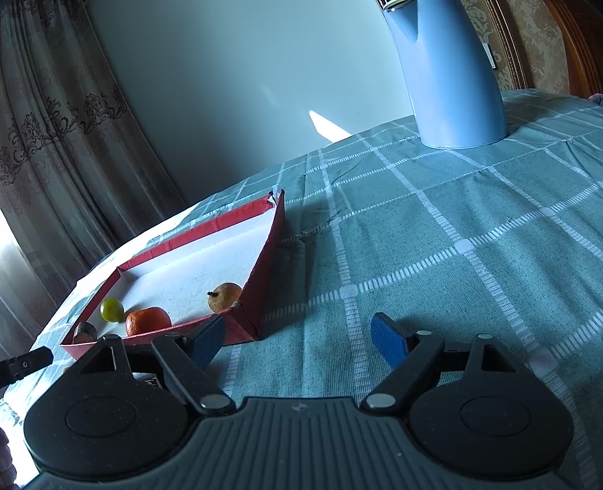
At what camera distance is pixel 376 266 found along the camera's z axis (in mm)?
206

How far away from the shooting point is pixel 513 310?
0.120 m

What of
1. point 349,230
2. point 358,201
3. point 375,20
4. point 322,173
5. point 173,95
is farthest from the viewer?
point 173,95

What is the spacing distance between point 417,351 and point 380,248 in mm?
148

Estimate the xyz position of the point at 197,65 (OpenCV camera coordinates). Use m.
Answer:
(-0.425, -0.782, 0.948)

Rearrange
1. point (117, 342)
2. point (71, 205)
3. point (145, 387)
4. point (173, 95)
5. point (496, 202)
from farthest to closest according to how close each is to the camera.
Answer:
point (173, 95), point (71, 205), point (496, 202), point (117, 342), point (145, 387)

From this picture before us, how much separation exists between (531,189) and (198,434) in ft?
0.944

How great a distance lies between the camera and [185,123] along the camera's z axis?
1121 mm

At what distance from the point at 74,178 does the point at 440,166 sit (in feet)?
4.053

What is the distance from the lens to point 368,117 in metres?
0.918

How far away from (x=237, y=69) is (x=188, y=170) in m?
0.548

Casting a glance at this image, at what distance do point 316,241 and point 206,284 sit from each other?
0.417 feet

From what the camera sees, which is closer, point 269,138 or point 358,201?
point 358,201

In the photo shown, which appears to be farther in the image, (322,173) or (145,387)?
(322,173)

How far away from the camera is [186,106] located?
1072 mm

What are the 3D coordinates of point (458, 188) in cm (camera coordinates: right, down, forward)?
(15.3, -6.0, 23.5)

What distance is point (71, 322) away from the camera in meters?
0.412

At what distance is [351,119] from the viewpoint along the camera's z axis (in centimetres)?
94.3

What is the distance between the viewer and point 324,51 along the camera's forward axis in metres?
0.813

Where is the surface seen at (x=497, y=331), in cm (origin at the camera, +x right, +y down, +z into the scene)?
(10.4, 4.2, 11.6)

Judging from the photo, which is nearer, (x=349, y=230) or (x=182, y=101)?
(x=349, y=230)

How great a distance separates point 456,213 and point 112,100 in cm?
155.0

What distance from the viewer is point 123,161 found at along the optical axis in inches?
43.12
